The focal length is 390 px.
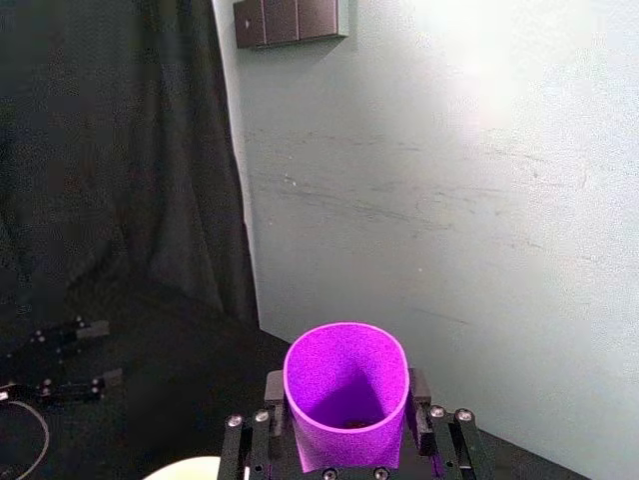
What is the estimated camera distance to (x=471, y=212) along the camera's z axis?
677mm

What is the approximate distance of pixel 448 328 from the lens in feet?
2.54

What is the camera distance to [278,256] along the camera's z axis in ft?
3.32

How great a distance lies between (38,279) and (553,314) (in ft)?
3.15

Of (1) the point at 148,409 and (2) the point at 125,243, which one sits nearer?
(1) the point at 148,409

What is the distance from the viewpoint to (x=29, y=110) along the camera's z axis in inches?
27.81

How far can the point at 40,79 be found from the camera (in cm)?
70.5

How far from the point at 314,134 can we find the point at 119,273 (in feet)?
1.74

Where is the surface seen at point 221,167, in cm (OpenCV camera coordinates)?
(-23.2, -17.4, 93.3)

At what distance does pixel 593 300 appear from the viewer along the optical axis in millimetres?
604

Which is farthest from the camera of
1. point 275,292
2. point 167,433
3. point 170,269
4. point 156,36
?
point 275,292

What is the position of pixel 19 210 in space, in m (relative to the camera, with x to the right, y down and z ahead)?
(-0.564, -0.057, 0.734)

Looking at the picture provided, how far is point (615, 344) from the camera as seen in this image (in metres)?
0.60

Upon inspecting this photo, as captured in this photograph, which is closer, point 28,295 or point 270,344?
point 270,344

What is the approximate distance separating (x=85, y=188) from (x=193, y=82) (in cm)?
32.0

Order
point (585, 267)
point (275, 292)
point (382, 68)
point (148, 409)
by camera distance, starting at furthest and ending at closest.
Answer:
point (275, 292), point (382, 68), point (585, 267), point (148, 409)

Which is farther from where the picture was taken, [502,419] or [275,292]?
[275,292]

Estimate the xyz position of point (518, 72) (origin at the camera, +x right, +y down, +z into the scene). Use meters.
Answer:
(0.295, -0.248, 0.575)

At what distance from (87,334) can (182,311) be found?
0.27 metres

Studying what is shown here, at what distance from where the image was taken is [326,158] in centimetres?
82.6

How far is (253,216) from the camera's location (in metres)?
1.02

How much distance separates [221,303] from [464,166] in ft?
2.25

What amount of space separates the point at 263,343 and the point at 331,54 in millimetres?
547
